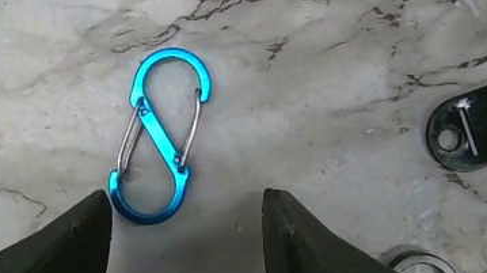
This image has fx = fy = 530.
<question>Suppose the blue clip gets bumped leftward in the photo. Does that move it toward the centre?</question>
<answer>No</answer>
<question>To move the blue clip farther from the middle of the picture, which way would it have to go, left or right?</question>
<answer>Left</answer>
